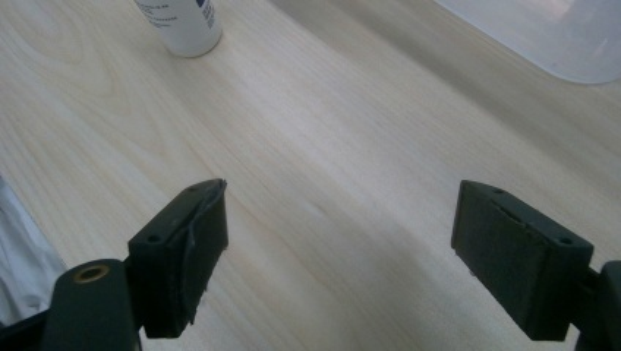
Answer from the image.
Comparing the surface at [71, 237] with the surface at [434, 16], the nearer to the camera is the surface at [71, 237].
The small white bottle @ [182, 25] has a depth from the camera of fourteen centimetres.
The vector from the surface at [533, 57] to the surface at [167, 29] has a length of seventeen centimetres.
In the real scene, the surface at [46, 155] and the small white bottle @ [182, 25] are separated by nine centimetres, point to point.
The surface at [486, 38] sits sixteen centimetres from the camera.
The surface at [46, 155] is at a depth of fifteen centimetres.
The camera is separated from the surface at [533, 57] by fifteen centimetres.
